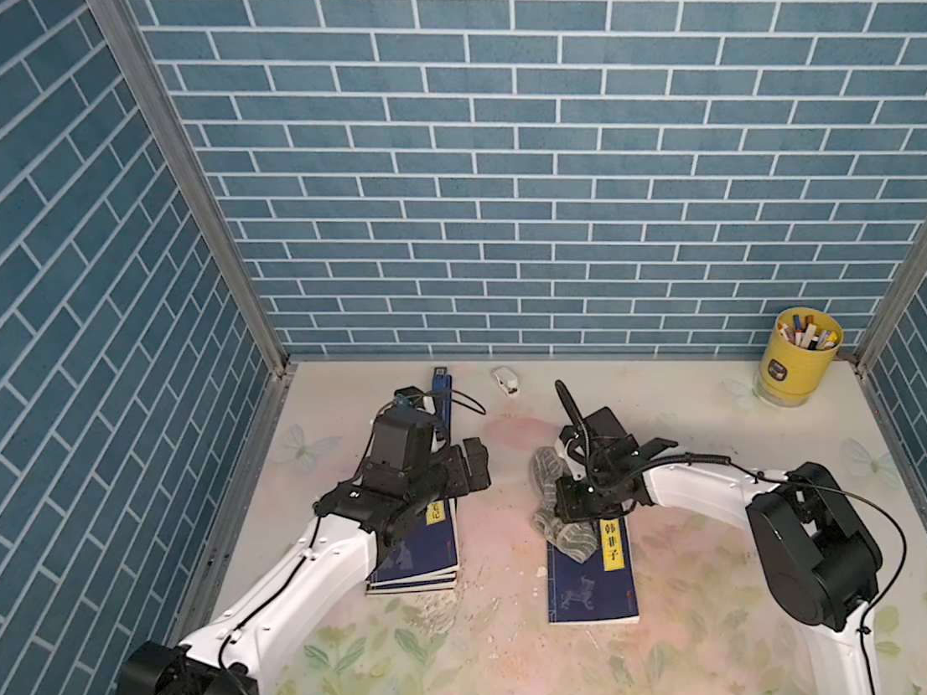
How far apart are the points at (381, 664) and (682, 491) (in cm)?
49.6
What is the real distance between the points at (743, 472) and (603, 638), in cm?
38.0
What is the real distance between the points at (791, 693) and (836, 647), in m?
0.309
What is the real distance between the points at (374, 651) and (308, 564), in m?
0.402
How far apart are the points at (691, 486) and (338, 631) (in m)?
0.560
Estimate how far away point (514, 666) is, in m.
0.857
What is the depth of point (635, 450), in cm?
77.6
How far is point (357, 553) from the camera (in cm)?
56.1
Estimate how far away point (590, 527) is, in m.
0.967
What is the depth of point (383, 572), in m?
0.892
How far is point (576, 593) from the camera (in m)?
0.915
